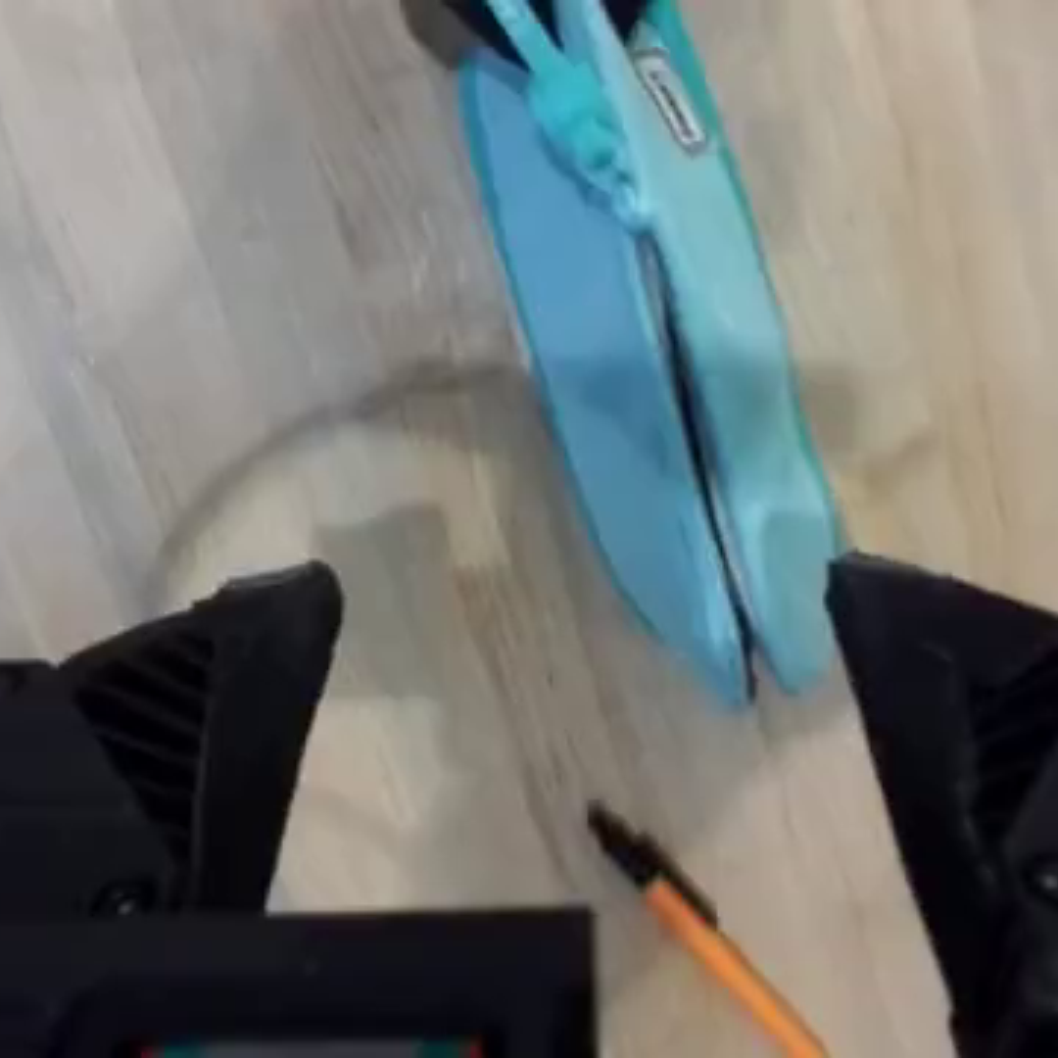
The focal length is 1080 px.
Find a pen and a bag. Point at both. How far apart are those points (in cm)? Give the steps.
Pen: pixel (697, 927), depth ≈ 40.3 cm
Bag: pixel (650, 383), depth ≈ 29.1 cm
Gap in the image plane ≈ 19.2 cm
Depth gap = 40.3 − 29.1 = 11.2 cm
Straight-line distance = √(gap in the image plane² + depth gap²) = √(19.2² + 11.2²) = 22.2 cm
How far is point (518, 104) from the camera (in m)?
0.309
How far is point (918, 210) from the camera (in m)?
0.377
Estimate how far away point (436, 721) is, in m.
0.391
